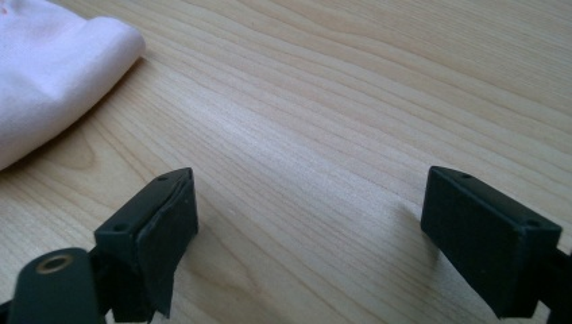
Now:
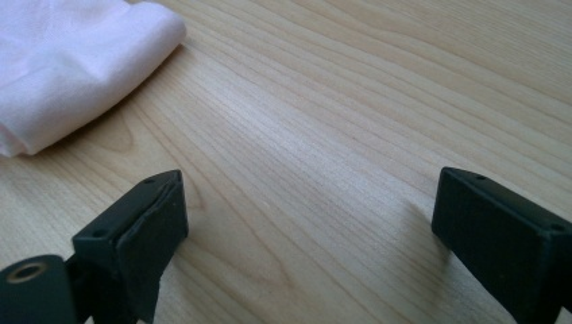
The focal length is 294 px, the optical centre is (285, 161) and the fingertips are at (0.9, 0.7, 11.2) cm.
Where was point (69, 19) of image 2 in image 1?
[21, 38]
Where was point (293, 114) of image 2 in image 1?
[255, 119]
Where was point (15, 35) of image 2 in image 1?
out of view
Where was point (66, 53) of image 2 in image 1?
[17, 73]
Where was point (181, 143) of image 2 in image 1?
[144, 157]
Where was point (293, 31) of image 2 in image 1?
[253, 38]
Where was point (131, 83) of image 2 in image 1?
[89, 99]
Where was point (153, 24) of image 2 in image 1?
[109, 39]
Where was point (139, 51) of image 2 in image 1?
[95, 67]
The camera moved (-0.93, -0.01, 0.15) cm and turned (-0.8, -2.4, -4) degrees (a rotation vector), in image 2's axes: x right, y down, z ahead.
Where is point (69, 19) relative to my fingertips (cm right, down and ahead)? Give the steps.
Same point in image 1: (21, 38)
Lens distortion: small
Corrected for the turn = (21, 38) rotated by (0.8, 2.4, 4) degrees = (50, 20)
Disparity in x = 50 − 69 = -19 px
Pixels from centre = 50 − 285 = -235 px
Depth = (focal length × move right − pixels from centre × move ahead) ÷ disparity = (294 × (-0.93) − (-235) × 0.15) ÷ (-19) = (-273.42 − (-35.25)) ÷ (-19) = -238.17 ÷ (-19) = 12.5 cm
Right of the camera = (x − centre x) × depth ÷ focal length = (69 − 285) × 12.5 ÷ 294 = -9.2 cm
Down from the camera = (y − centre y) × depth ÷ focal length = (19 − 161) × 12.5 ÷ 294 = -6.0 cm
Offset = (right, down, depth) − fingertips = (-9.2, -6.0, 12.5) − (0.9, 0.7, 11.2) = (-10.1, -6.7, 1.3) cm
Between the fingers? no
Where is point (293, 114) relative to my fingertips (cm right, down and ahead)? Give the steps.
Same point in image 1: (255, 119)
Lens distortion: small
Corrected for the turn = (255, 119) rotated by (0.8, 2.4, 4) degrees = (270, 113)
Disparity in x = 270 − 293 = -23 px
Pixels from centre = 270 − 285 = -15 px
Depth = (focal length × move right − pixels from centre × move ahead) ÷ disparity = (294 × (-0.93) − (-15) × 0.15) ÷ (-23) = (-273.42 − (-2.25)) ÷ (-23) = -271.17 ÷ (-23) = 11.8 cm
Right of the camera = (x − centre x) × depth ÷ focal length = (293 − 285) × 11.8 ÷ 294 = 0.3 cm
Down from the camera = (y − centre y) × depth ÷ focal length = (114 − 161) × 11.8 ÷ 294 = -1.9 cm
Offset = (right, down, depth) − fingertips = (0.3, -1.9, 11.8) − (0.9, 0.7, 11.2) = (-0.6, -2.6, 0.6) cm
Between the fingers? no
